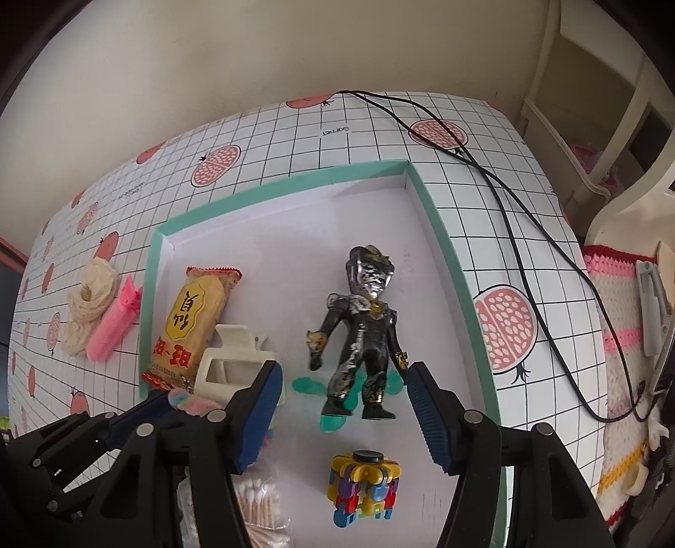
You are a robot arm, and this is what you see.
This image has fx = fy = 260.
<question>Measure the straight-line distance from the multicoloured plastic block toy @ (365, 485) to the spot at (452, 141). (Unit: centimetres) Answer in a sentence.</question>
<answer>It's about 31.3 centimeters.</answer>
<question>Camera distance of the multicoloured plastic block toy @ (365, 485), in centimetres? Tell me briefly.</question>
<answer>Looks like 10.9 centimeters.</answer>
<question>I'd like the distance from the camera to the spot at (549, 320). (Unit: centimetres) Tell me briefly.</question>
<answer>Around 15.7 centimeters.</answer>
